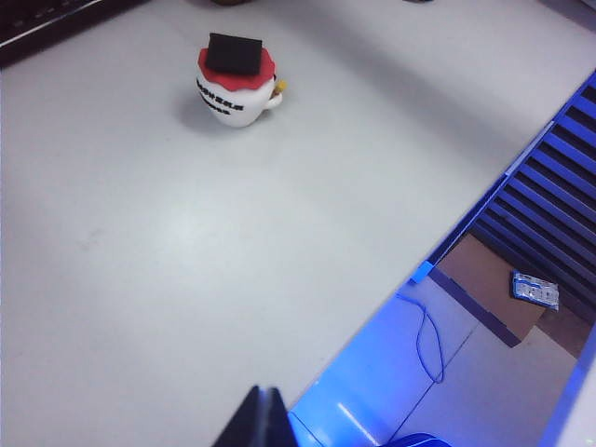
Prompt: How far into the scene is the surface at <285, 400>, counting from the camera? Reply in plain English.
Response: The camera sees the surface at <285, 400> at a depth of 8.5 inches.

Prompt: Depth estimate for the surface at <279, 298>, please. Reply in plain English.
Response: The surface at <279, 298> is at a depth of 9.7 inches.

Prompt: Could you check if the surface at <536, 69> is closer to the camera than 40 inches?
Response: yes

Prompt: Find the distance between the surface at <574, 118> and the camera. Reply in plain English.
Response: Looking through the camera, the surface at <574, 118> is about 35.3 inches away.

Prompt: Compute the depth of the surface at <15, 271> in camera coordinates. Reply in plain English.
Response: From the lens, the surface at <15, 271> is about 9.2 inches away.

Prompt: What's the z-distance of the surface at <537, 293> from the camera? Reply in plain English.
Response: The camera is separated from the surface at <537, 293> by 45.3 inches.

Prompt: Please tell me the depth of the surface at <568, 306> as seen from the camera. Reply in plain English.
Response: Along the camera's viewing axis, the surface at <568, 306> is 46.7 inches out.

